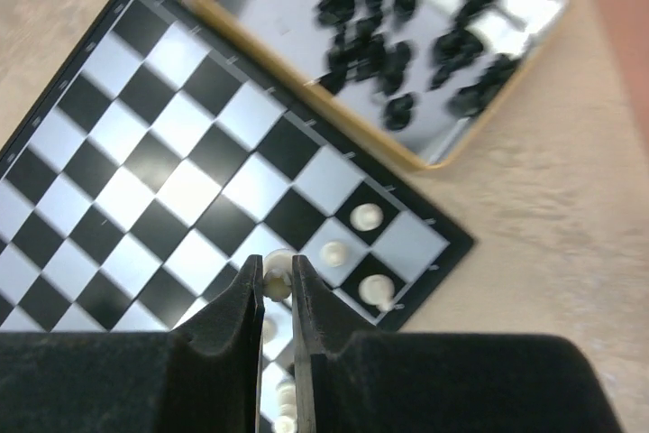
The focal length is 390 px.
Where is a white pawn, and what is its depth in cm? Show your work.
Location: (366, 216)
Edge pixels: (350, 222), (381, 212)
Apparent size = √((381 - 350)² + (222 - 212)²) = 33 px
Real size ≈ 1.9 cm
Distance = focal length · real size / apparent size = 390 · 1.9 / 33 = 22.5 cm
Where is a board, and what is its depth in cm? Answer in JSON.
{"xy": [169, 171], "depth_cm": 25.6}
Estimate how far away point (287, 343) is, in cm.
25.0
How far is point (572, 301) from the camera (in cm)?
24.4
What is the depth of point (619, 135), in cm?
23.7
